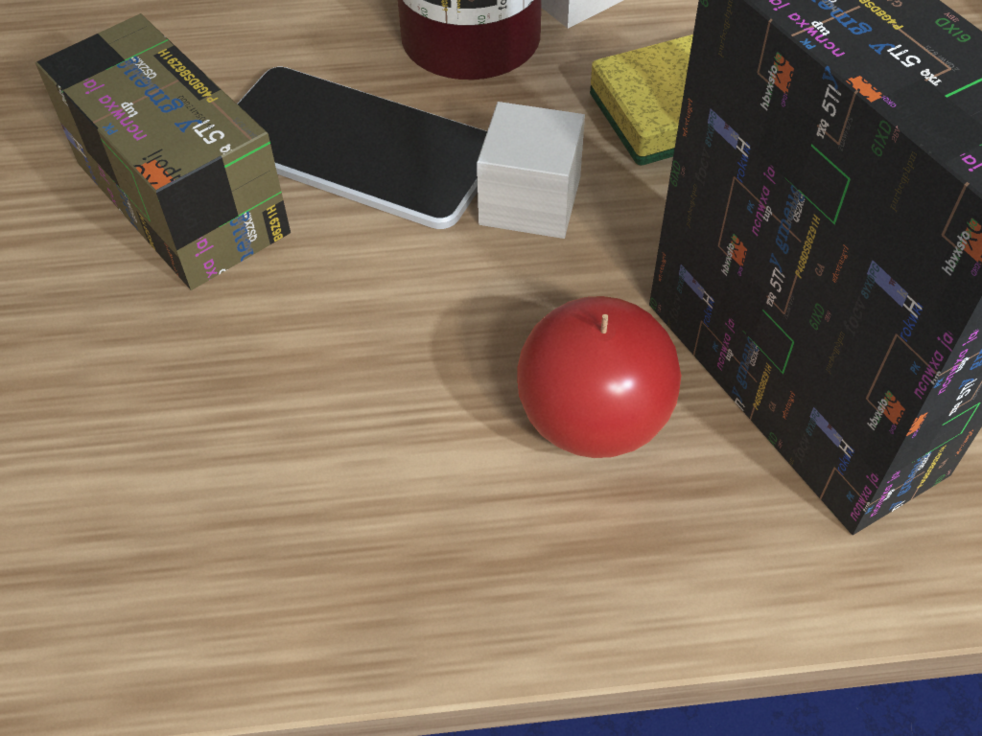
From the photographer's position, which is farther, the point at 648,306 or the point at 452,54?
the point at 452,54

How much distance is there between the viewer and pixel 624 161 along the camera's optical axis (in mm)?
635

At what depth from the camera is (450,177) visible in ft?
2.025

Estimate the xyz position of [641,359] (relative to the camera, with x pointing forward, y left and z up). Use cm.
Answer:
(47.4, -6.4, 0.3)

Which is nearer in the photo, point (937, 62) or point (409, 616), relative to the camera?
point (937, 62)

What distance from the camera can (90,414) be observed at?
53.8 cm

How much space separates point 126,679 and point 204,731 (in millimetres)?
42

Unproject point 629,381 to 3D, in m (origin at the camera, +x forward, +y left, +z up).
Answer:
(0.471, -0.058, -0.006)

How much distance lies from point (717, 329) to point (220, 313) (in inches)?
9.87

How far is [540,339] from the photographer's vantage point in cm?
48.8

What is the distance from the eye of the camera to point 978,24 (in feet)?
2.306

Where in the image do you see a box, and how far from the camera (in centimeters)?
(168, 149), 54.0 centimeters

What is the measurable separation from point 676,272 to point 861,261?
0.442 feet

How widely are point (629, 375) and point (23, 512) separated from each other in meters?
0.280

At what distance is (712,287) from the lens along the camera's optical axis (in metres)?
0.508

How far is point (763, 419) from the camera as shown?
0.519 metres

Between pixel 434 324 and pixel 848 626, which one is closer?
pixel 848 626

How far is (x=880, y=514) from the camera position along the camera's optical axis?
0.493 meters
